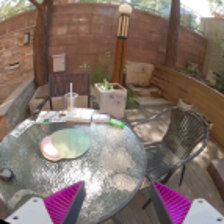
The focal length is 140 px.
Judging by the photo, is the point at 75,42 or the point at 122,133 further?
the point at 75,42

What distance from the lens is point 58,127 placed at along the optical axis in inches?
29.42

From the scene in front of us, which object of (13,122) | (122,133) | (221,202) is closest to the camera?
(122,133)

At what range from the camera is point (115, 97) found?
2136mm

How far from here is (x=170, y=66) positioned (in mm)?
3348

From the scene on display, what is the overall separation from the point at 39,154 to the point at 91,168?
258 mm

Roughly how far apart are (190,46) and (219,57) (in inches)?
49.80

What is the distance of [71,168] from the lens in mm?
502

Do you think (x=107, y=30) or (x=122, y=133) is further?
(x=107, y=30)

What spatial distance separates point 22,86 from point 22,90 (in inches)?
9.35

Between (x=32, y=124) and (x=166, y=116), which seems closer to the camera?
(x=32, y=124)

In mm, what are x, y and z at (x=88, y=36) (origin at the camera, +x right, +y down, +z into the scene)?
(-621, -1999, 3167)

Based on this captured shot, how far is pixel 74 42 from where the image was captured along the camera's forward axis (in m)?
3.140

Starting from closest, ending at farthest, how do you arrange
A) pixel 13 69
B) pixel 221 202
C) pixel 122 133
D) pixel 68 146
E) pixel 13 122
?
pixel 68 146, pixel 122 133, pixel 221 202, pixel 13 122, pixel 13 69

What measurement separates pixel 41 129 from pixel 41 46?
287.1 centimetres

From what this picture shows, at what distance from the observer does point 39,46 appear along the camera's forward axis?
261.7 cm

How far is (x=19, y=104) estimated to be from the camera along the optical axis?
2030mm

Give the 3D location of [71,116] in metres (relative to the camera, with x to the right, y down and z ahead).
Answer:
(-0.247, 0.023, 0.810)

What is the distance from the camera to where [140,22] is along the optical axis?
3232 millimetres

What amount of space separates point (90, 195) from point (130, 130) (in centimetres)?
45.1

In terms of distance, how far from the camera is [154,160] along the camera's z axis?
1032mm

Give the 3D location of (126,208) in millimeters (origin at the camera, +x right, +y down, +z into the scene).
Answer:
(118, 838, 973)

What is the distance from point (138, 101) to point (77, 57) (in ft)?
6.406
